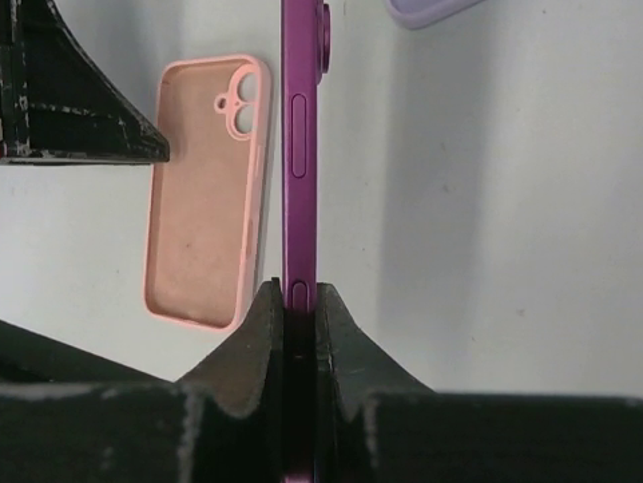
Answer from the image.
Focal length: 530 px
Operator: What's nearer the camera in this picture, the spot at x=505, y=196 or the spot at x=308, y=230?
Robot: The spot at x=308, y=230.
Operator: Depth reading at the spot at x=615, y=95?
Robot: 21.9 cm.
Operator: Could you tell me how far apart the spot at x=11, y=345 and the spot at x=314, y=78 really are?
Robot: 37.5 cm.
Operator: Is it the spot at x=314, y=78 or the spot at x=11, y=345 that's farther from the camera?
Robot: The spot at x=11, y=345.
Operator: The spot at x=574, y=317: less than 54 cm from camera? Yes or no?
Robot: Yes.
